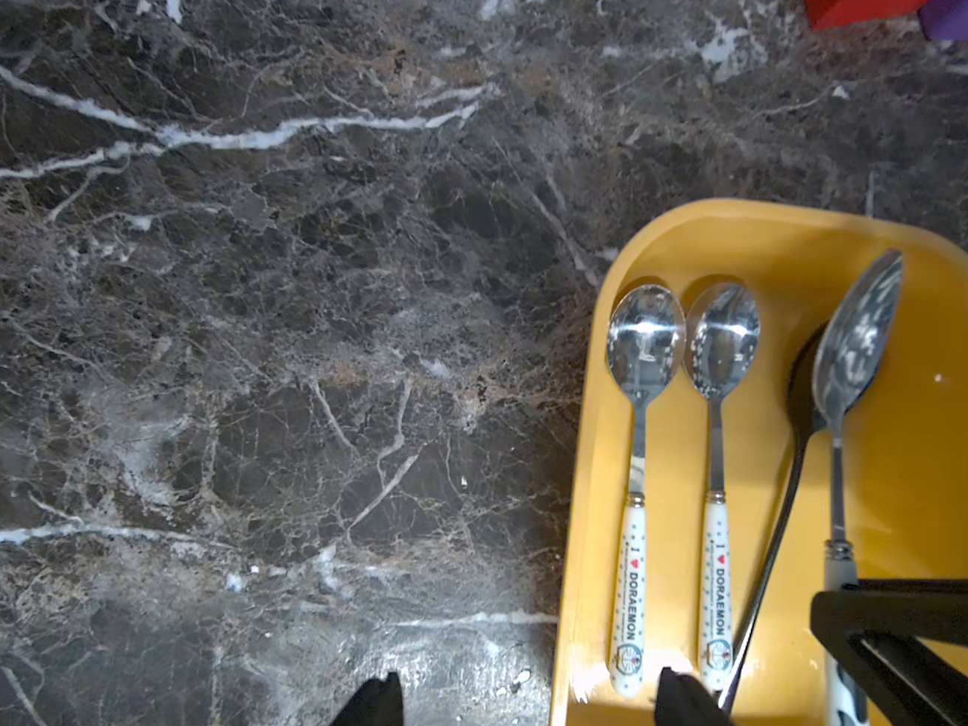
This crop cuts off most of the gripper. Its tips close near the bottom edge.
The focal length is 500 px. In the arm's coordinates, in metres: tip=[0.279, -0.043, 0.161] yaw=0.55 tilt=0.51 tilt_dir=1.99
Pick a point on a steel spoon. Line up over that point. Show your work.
Steel spoon: pixel (856, 342)
Going straight down, the gripper lands at: (500, 536)
Gap right in the image ≈ 0.135 m
Gap up in the image ≈ 0.079 m
Image right, in the arm's axes = (cos(yaw), sin(yaw)) = (cos(0.55), sin(0.55)) = (0.853, 0.523)
Image up, in the arm's axes = (-sin(yaw), cos(yaw)) = (-0.523, 0.853)
Move = gap right · image right + gap up · image up = 0.135 · (0.853, 0.523) + 0.079 · (-0.523, 0.853) = (0.074, 0.138) m
New position = tip + move = (0.279, -0.043) + (0.074, 0.138) = (0.353, 0.095) m
Length of the move = √(0.074² + 0.138²) = 0.157 m
Lined up before moving (within 0.02 m)? 0.157 ≥ 0.02, so no
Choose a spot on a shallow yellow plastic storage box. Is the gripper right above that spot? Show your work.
Shallow yellow plastic storage box: pixel (964, 457)
Going straight down, the gripper lands at: (500, 536)
Gap right in the image ≈ 0.185 m
Gap up in the image ≈ 0.036 m
Image right, in the arm's axes = (cos(yaw), sin(yaw)) = (cos(0.55), sin(0.55)) = (0.853, 0.523)
Image up, in the arm's axes = (-sin(yaw), cos(yaw)) = (-0.523, 0.853)
Move = gap right · image right + gap up · image up = 0.185 · (0.853, 0.523) + 0.036 · (-0.523, 0.853) = (0.139, 0.127) m
New position = tip + move = (0.279, -0.043) + (0.139, 0.127) = (0.418, 0.084) m
Length of the move = √(0.139² + 0.127²) = 0.188 m
Lined up (within 0.02 m)? 0.188 ≥ 0.02, so no
